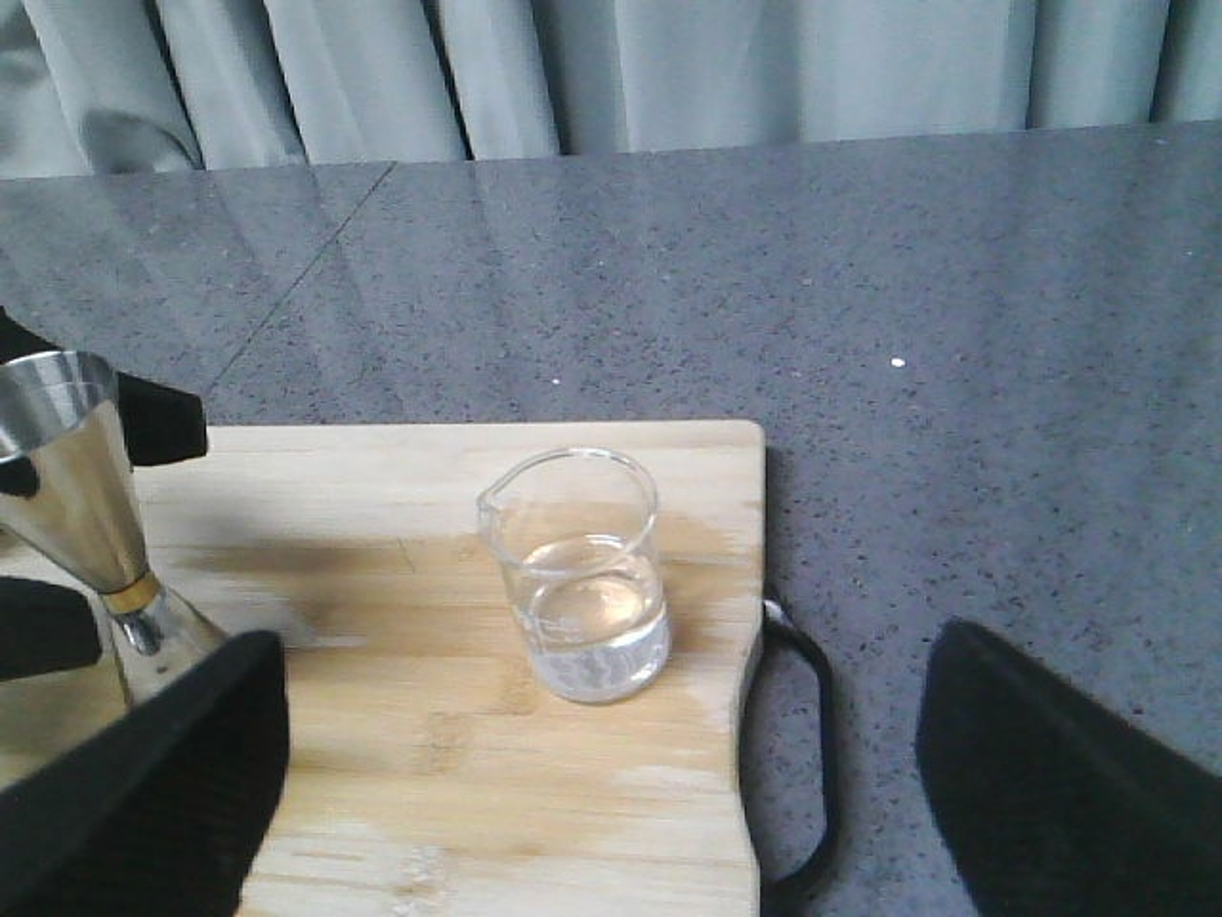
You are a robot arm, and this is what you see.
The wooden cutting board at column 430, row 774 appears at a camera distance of 26.2 cm.
